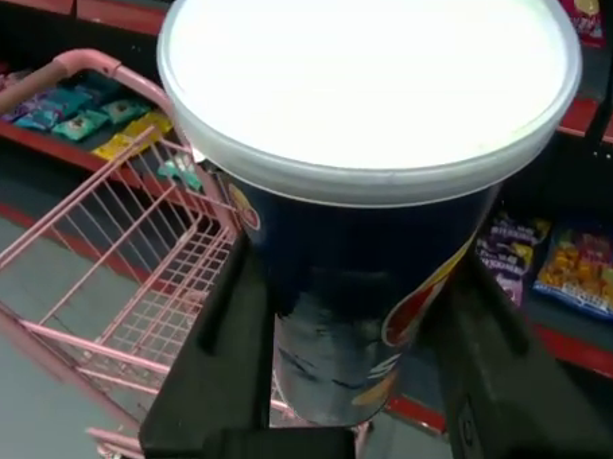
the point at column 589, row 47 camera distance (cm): 59.2
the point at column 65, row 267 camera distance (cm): 167.8
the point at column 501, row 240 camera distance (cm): 87.7
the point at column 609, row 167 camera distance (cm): 80.8
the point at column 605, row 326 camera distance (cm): 74.1
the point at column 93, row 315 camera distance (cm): 147.3
